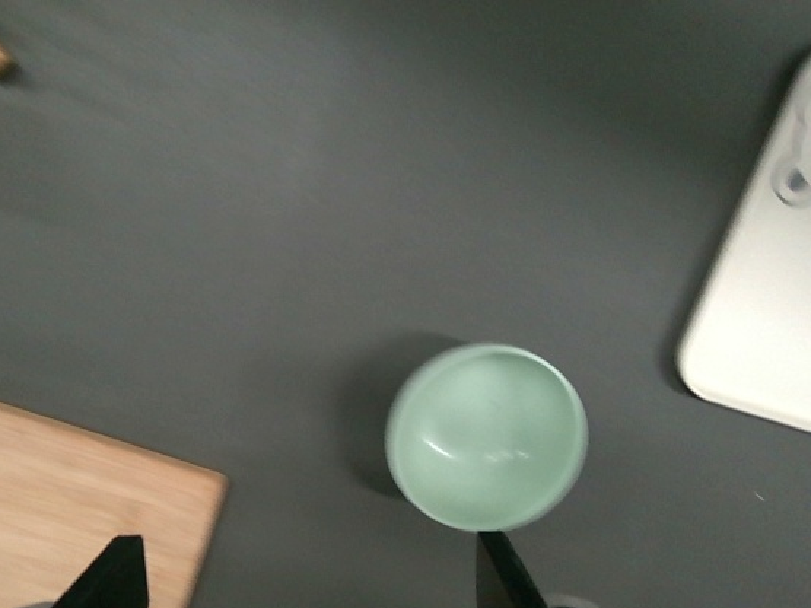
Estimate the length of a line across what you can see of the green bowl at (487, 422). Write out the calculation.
Actual size ≈ 14.1 cm
Edge pixels: (385, 437), (587, 437)
Apparent size = 587 - 385 = 202 px
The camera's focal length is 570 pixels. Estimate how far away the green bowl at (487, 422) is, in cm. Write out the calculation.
Depth = focal length * actual size / apparent size = 570 * 14.1 / 202 = 39.8 cm
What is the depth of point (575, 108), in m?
0.401
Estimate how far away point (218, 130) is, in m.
0.393
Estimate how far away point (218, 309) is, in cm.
41.8
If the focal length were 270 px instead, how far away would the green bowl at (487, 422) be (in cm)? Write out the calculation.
Depth = focal length * actual size / apparent size = 270 * 14.1 / 202 = 18.8 cm
